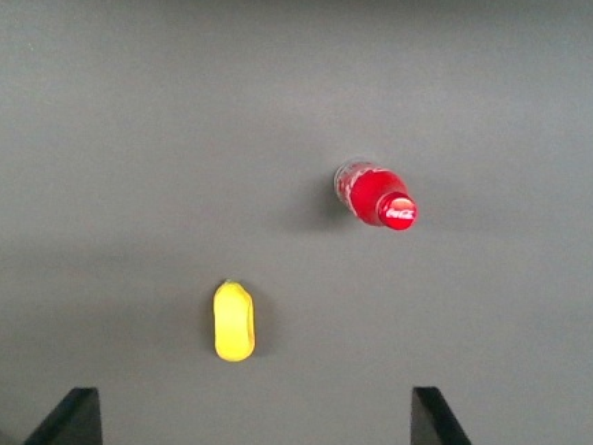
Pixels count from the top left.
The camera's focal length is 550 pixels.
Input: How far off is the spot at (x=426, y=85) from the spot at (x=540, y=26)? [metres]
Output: 0.133 metres
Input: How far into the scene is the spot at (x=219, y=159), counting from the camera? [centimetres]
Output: 58.3 centimetres
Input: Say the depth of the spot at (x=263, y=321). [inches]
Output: 24.5 inches
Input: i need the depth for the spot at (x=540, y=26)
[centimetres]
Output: 58.1 centimetres
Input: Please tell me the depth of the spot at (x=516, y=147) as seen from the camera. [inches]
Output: 23.7 inches
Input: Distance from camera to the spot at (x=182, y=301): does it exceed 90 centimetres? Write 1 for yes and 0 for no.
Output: 0
